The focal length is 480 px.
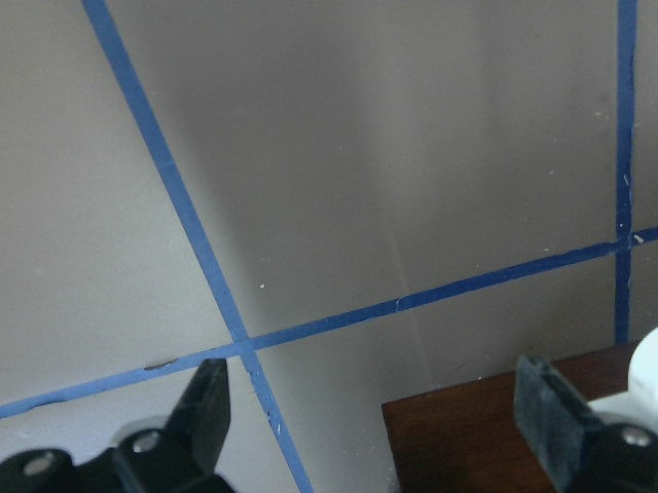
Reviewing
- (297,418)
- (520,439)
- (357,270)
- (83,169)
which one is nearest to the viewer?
(520,439)

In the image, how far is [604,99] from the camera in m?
0.252

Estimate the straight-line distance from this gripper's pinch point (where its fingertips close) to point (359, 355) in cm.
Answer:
15.3

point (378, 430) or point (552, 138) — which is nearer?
point (552, 138)

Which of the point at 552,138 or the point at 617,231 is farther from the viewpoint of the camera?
the point at 617,231

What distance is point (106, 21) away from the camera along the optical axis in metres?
0.216

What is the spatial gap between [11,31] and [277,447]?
11.31 inches

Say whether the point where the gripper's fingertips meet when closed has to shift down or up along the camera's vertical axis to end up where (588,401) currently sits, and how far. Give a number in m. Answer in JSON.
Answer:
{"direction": "down", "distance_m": 0.023}

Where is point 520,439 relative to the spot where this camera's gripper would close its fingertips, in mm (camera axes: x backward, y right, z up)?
(-13, 55, -31)

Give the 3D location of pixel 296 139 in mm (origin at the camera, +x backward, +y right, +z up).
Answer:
(-247, -21, 55)

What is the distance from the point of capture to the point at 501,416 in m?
0.181

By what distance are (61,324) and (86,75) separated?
0.144 metres

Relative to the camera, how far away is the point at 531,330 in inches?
12.24

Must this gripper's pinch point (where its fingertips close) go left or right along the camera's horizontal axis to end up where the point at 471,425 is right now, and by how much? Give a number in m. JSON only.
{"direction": "right", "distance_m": 0.040}

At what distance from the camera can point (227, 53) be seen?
22.7 centimetres

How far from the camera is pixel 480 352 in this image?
31.6cm

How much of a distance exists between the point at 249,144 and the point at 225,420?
5.85 inches

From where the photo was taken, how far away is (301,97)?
0.781 ft

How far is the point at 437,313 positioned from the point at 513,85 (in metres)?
0.139

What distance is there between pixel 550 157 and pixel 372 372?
6.68 inches

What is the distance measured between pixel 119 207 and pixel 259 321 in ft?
0.335

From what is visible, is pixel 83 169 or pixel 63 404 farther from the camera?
pixel 63 404

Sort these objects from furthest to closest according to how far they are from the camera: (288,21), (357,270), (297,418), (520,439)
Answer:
1. (297,418)
2. (357,270)
3. (288,21)
4. (520,439)

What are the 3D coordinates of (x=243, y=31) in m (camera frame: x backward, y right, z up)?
(-0.223, -0.044, 0.100)

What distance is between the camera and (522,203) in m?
0.273

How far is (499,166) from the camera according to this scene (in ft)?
0.861

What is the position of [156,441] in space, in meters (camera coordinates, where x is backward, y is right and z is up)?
(-0.099, -0.037, -0.040)
